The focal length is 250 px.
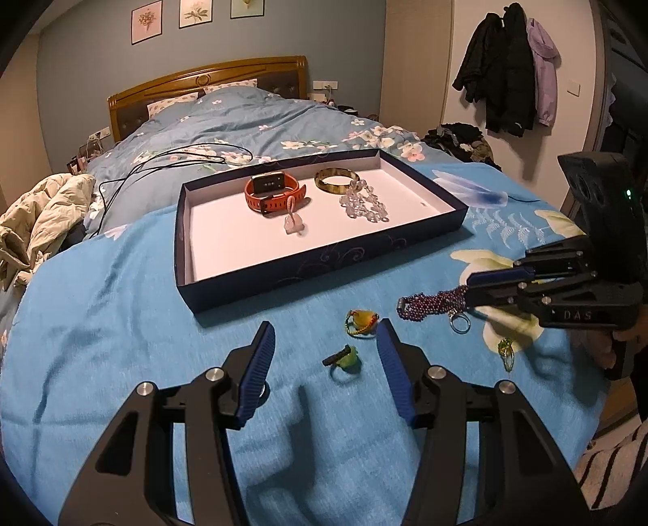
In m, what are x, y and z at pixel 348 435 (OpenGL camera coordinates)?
(0.013, -0.098, -0.116)

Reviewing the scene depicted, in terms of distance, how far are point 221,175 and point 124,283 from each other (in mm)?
180

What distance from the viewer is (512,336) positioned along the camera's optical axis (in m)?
0.159

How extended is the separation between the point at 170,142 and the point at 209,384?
962 millimetres

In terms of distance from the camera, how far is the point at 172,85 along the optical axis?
4.544 feet

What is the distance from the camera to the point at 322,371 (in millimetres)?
147

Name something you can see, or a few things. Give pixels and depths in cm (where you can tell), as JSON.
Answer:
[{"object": "pink charm", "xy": [293, 223], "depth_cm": 24.4}, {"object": "bangle", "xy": [337, 181]}, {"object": "small green pendant", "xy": [506, 352], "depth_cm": 14.7}, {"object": "tray", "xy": [425, 226], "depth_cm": 23.0}, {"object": "silver ring", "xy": [459, 323]}, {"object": "blue bedspread", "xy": [121, 323], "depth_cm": 15.3}]

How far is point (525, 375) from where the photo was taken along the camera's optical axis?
132mm

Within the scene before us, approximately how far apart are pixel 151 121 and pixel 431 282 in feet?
6.794

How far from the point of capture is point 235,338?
0.528 ft

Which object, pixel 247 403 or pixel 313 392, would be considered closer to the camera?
pixel 247 403

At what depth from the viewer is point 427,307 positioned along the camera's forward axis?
0.607 ft

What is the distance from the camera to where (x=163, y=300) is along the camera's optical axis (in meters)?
0.178

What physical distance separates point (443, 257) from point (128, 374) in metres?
0.295

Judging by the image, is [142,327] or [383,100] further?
[383,100]

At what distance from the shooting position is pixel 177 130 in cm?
82.3

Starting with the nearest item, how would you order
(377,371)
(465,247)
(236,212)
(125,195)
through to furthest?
(377,371)
(465,247)
(236,212)
(125,195)

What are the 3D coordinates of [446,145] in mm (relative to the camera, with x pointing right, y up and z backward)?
(836, 806, -1443)
